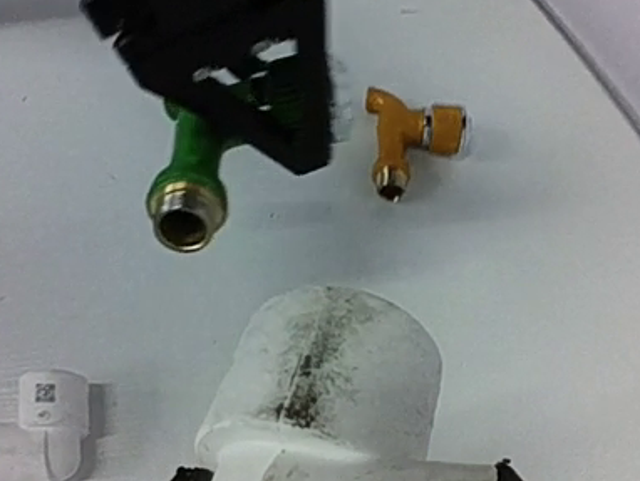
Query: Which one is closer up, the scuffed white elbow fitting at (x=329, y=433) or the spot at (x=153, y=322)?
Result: The scuffed white elbow fitting at (x=329, y=433) is in front.
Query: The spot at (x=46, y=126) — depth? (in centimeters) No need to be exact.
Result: Its depth is about 40 cm.
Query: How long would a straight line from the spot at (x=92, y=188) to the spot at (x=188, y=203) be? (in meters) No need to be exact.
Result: 0.23 m or so.
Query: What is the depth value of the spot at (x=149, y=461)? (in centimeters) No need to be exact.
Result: It's about 28 cm away.
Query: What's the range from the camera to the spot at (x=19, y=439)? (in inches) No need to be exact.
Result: The camera is 10 in from the spot at (x=19, y=439).
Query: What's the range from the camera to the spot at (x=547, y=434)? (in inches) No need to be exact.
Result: Estimated at 13 in.
